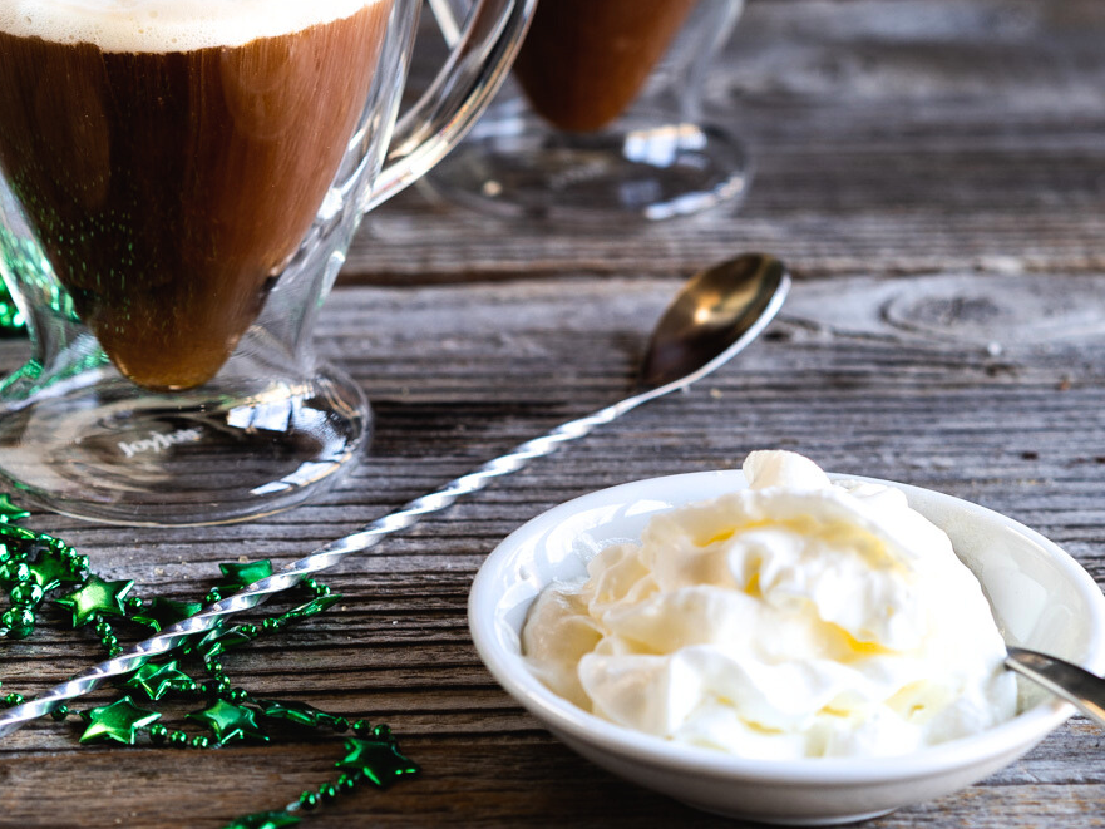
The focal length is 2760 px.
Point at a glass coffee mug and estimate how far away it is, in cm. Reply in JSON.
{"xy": [187, 99], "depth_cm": 43.0}
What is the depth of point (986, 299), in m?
0.526
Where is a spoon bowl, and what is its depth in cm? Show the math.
Location: (713, 319)
Edge pixels: (641, 384), (779, 260)
Span in the image = √((779 − 641)² + (384 − 260)²) = 186 px
Real span ≈ 3.4 cm
Distance from the camera = focal length × real span ÷ span in the image = 2760 × 3.4 ÷ 186 = 50.5 cm
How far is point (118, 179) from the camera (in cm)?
43.8
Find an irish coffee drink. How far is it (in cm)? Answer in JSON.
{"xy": [169, 87], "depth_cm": 42.8}
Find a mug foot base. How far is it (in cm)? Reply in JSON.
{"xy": [171, 444], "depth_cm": 46.0}
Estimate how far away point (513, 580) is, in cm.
39.4
